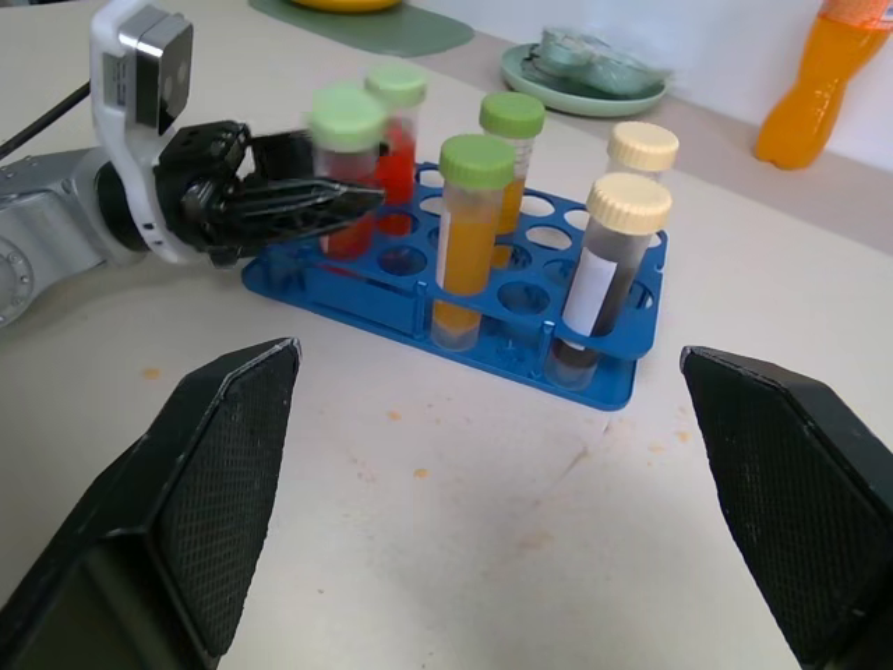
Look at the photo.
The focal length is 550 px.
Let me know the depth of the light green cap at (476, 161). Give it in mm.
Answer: 251 mm.
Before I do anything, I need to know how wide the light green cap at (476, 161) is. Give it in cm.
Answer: 3.4 cm.
